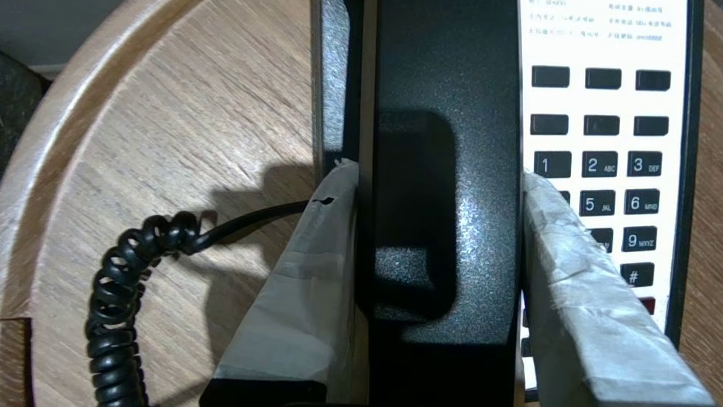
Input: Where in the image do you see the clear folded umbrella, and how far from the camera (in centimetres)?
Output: Clear folded umbrella not visible.
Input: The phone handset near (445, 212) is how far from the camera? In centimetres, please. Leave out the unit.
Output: 11.4
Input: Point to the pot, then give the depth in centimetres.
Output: No pot in this image.
